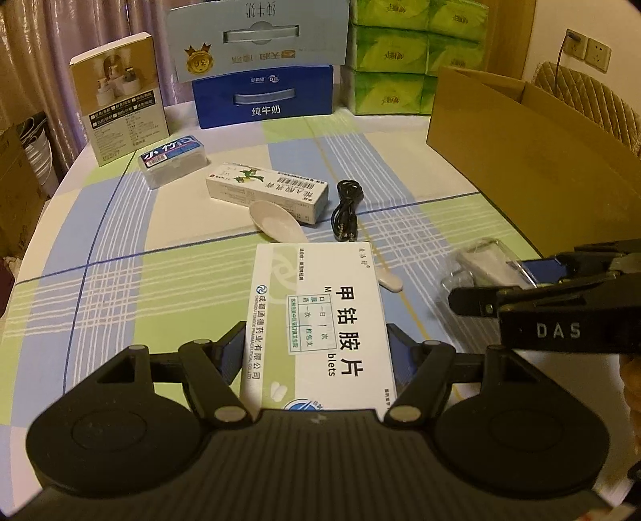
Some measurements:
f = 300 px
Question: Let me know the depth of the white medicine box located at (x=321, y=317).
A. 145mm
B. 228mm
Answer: A.

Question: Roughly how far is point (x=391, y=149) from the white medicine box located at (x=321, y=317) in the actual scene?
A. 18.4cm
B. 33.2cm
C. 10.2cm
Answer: B.

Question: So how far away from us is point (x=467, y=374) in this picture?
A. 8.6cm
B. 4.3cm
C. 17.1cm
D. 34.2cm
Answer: A.

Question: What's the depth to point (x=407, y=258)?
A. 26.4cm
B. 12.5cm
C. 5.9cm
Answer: A.

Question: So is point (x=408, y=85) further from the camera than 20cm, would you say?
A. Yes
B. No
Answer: A.

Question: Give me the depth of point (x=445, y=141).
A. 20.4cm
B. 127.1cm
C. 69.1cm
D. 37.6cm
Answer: D.

